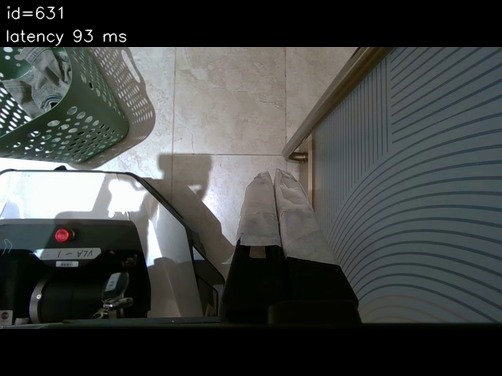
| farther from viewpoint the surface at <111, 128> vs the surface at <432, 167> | The surface at <111, 128> |
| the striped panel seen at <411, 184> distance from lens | 0.265 m |
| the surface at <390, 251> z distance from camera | 0.301 m |
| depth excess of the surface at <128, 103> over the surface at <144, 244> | 0.261 m |
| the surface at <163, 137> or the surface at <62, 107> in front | The surface at <62, 107> |
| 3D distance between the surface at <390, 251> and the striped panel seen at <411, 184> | 0.088 m |
